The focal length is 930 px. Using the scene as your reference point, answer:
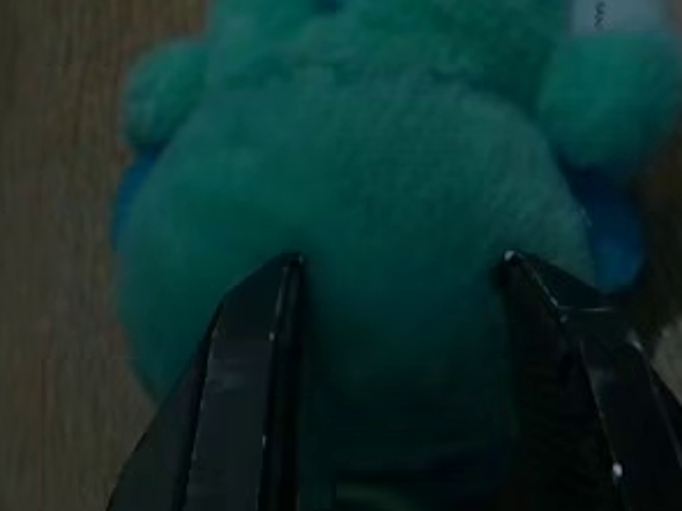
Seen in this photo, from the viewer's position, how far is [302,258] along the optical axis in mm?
111

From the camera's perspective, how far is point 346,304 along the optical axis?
0.370 feet

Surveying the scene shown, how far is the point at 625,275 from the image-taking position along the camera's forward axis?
0.434 ft

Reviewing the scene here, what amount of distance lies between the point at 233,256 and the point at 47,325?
0.337 feet

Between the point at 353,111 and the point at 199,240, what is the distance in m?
0.026

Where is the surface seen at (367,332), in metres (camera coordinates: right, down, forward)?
(0.003, 0.009, 0.113)

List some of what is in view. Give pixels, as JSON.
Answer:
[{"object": "fluffy teal plush keyring", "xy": [383, 141]}]

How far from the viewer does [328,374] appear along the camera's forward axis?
11.6 centimetres

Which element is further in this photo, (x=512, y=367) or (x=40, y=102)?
(x=40, y=102)

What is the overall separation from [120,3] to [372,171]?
0.535 feet

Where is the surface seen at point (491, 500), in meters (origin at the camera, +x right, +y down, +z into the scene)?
(0.021, 0.033, 0.129)

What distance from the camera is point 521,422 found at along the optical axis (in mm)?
99

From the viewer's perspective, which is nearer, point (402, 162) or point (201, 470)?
point (201, 470)

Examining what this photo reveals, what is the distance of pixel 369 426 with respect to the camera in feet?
0.397

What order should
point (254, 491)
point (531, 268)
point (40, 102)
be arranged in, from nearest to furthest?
point (254, 491), point (531, 268), point (40, 102)

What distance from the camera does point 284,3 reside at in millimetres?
142

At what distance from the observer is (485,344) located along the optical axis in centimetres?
11.4
